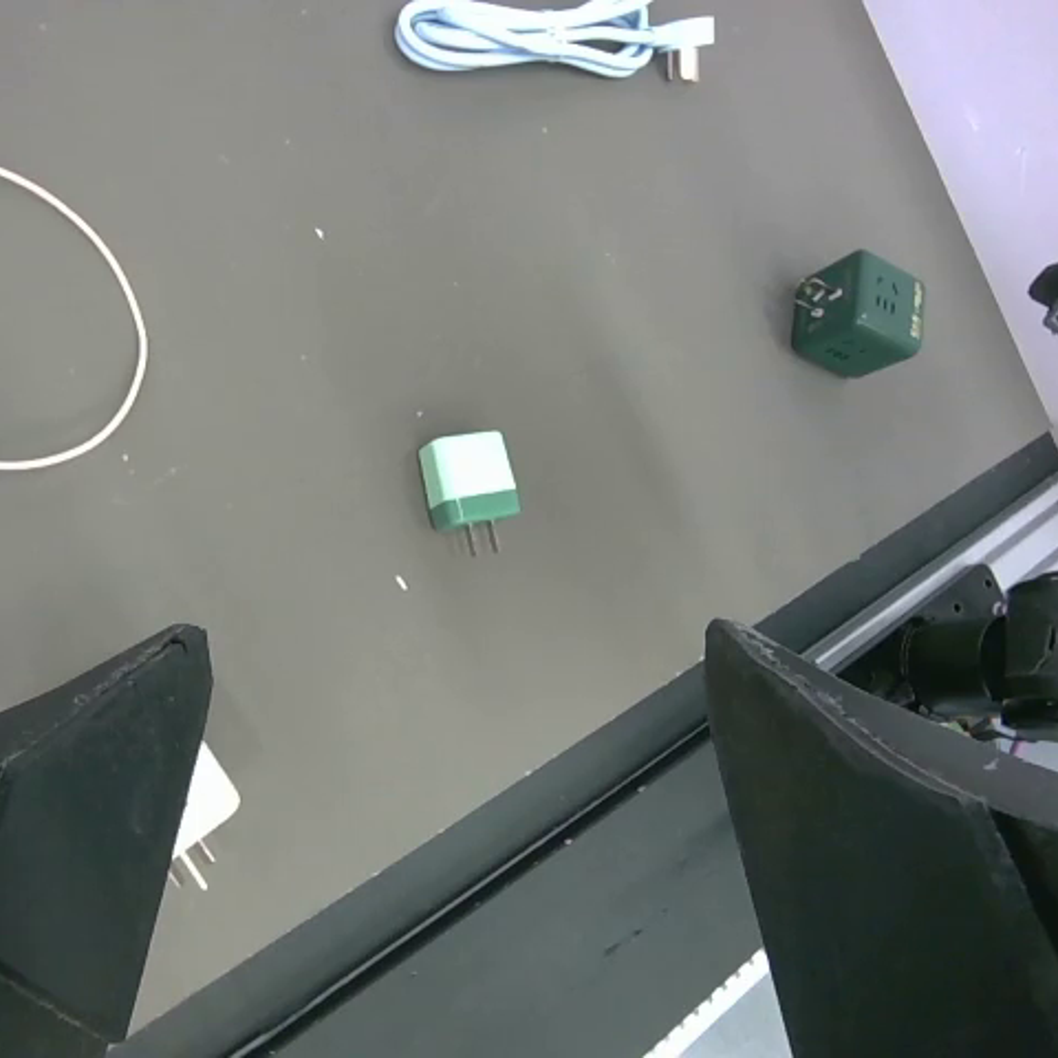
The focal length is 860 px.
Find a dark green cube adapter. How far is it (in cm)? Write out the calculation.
Pixel: (860, 307)
Endpoints: (857, 252), (857, 375)
Size in the image = 375 - 252 = 123 px
Real size ~ 8.1 cm
Distance from the camera = focal length * real size / size in the image = 860 * 8.1 / 123 = 56.6 cm
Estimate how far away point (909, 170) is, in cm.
65.8
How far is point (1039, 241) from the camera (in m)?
0.685
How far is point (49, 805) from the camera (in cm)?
9.2
